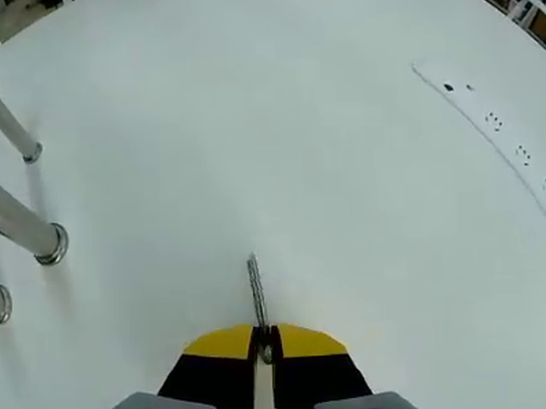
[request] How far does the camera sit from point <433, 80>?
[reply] 221mm
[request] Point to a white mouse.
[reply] no white mouse in this image
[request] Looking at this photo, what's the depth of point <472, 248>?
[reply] 149mm
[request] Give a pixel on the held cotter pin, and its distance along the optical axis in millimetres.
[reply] <256, 285>, 133mm
